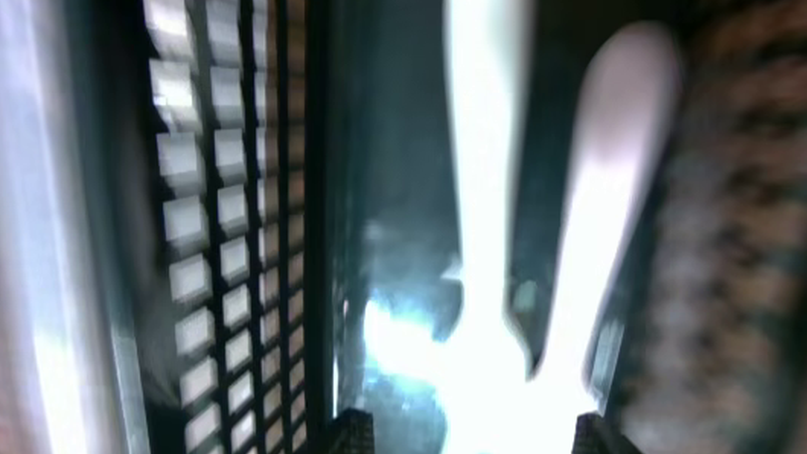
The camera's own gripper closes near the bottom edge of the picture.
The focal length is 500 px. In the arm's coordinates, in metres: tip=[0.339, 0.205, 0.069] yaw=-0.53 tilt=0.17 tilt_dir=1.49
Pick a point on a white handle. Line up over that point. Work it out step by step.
White handle: pixel (632, 72)
Going straight down, the gripper lands at: (488, 309)
Offset right in the picture ≈ 0.041 m
Offset up in the picture ≈ 0.075 m
Picture right, in the arm's axes = (cos(yaw), sin(yaw)) = (cos(-0.53), sin(-0.53)) = (0.863, -0.506)
Picture up, in the arm's axes = (-sin(yaw), cos(yaw)) = (0.506, 0.863)
Move = offset right × picture right + offset up × picture up = 0.041 × (0.863, -0.506) + 0.075 × (0.506, 0.863) = (0.073, 0.044) m
Target = tip + move = (0.339, 0.205) + (0.073, 0.044) = (0.412, 0.249) m
Distance to move = √(0.073² + 0.044²) = 0.085 m
Lined up before moving (within 0.02 m)? 0.085 ≥ 0.02, so no
